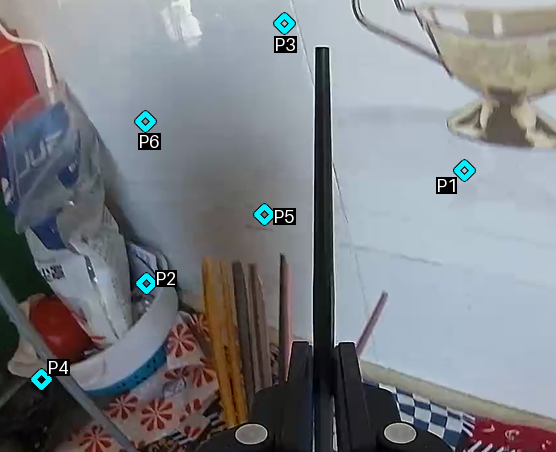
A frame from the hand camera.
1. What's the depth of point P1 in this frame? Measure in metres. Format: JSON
{"answer_m": 0.186}
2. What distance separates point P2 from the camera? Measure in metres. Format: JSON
{"answer_m": 0.419}
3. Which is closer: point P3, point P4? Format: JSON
{"answer": "point P3"}
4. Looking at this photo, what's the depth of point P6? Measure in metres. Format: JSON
{"answer_m": 0.335}
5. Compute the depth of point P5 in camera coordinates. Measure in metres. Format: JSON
{"answer_m": 0.302}
